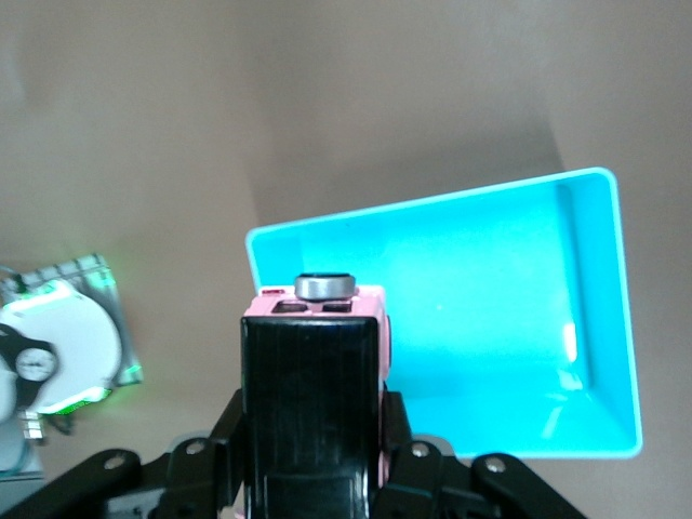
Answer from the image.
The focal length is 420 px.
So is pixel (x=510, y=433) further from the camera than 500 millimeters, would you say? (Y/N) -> N
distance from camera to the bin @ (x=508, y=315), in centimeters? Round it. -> 45
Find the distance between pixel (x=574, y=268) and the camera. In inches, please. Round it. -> 17
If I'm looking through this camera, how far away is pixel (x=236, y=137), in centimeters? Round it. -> 50
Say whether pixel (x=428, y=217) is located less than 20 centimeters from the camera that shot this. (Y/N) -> N
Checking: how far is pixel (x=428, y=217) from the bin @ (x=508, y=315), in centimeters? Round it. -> 14
